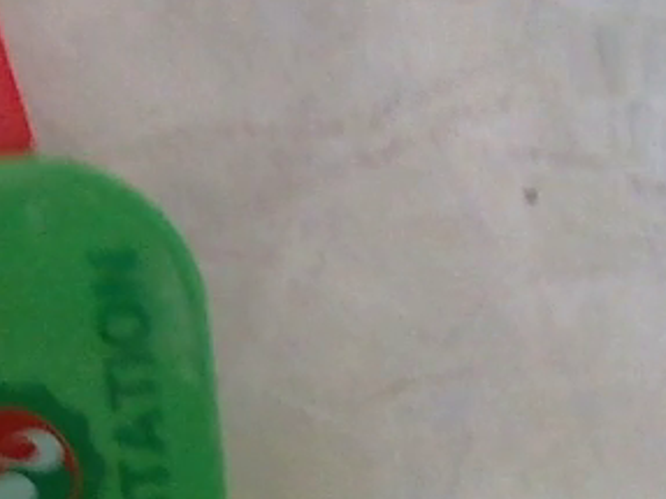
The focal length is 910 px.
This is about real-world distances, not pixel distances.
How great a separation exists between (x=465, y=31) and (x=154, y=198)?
0.05 metres

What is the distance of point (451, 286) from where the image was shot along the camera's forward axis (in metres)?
0.14

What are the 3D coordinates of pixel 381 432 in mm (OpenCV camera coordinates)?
(7, 27, 136)

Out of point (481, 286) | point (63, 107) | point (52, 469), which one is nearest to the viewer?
point (52, 469)

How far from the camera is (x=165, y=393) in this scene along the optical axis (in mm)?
97

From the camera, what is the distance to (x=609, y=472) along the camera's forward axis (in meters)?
0.15

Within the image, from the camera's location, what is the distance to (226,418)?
0.421 feet

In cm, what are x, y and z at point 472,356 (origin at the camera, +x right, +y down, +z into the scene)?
(2.1, 1.6, 14.1)

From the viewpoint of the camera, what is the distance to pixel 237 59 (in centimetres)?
13.0

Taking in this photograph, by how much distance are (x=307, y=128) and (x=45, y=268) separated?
0.05 m

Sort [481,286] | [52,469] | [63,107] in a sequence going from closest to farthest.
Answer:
[52,469], [63,107], [481,286]

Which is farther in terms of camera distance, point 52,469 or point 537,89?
point 537,89

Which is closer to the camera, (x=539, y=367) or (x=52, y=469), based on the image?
(x=52, y=469)

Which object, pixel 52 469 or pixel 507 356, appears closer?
pixel 52 469

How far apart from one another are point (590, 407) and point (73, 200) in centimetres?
9.1

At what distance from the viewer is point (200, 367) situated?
100 millimetres

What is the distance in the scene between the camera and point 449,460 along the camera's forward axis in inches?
5.49

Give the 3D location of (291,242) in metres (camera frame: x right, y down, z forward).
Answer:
(-0.006, -0.001, 0.132)

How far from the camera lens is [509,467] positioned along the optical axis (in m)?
0.14

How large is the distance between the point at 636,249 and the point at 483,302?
0.03 metres

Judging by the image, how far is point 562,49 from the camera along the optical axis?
0.15 m
